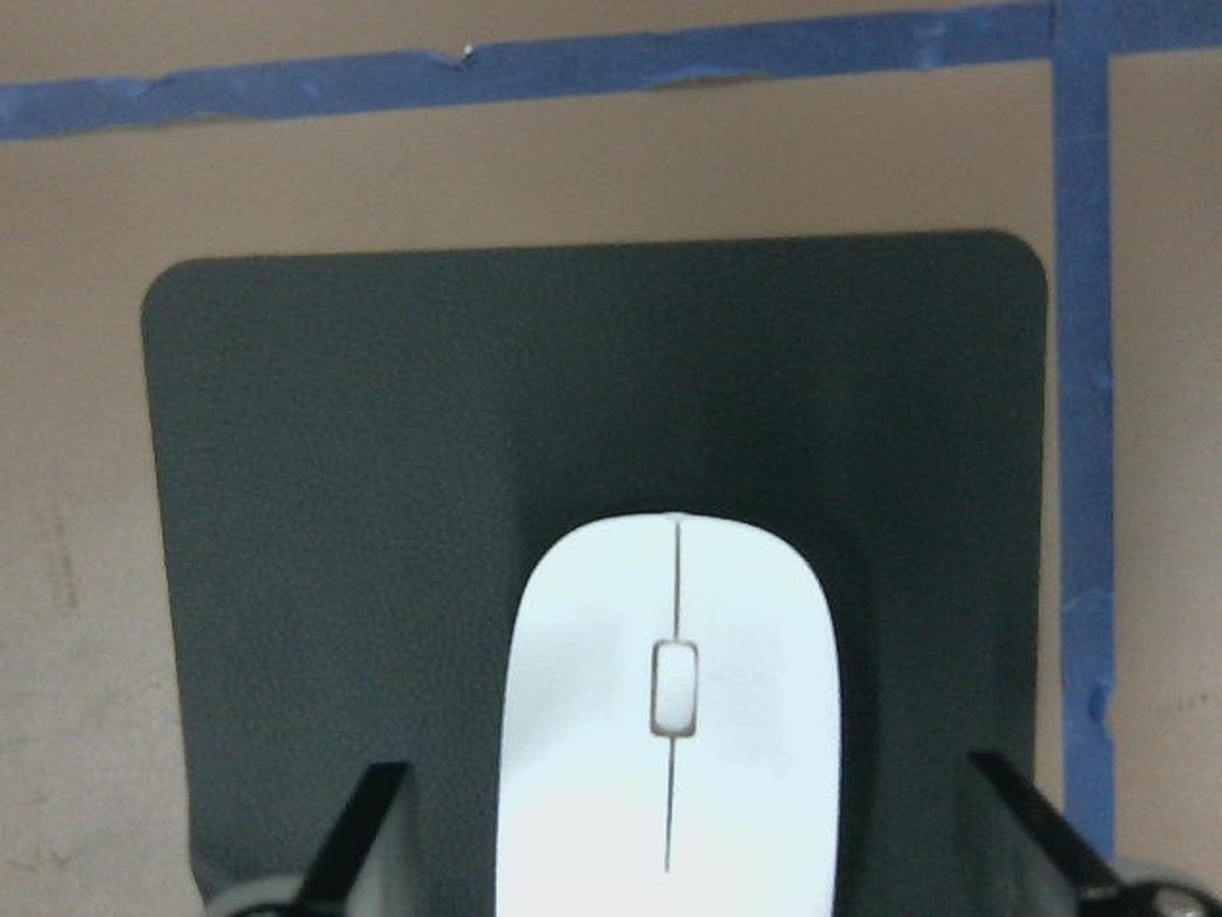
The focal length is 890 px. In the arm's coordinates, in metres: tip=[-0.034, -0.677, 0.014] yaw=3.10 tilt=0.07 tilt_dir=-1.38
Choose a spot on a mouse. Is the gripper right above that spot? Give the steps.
Mouse: at (673, 717)
Where the gripper would land: (680, 778)
Error right in the image ≈ -0.002 m
Error up in the image ≈ 0.016 m
Image right, in the arm's axes = (cos(yaw), sin(yaw)) = (cos(3.10), sin(3.10)) = (-0.999, 0.042)
Image up, in the arm's axes = (-sin(yaw), cos(yaw)) = (-0.042, -0.999)
Move = error right * image right + error up * image up = -0.002 * (-0.999, 0.042) + 0.016 * (-0.042, -0.999) = (0.001, -0.016) m
New position = tip + move = (-0.034, -0.677) + (0.001, -0.016) = (-0.033, -0.693) m
Length of the move = sqrt(0.001^2 + (-0.016)^2) = 0.016 m
Lined up (within 0.02 m)? 0.016 < 0.02, so yes
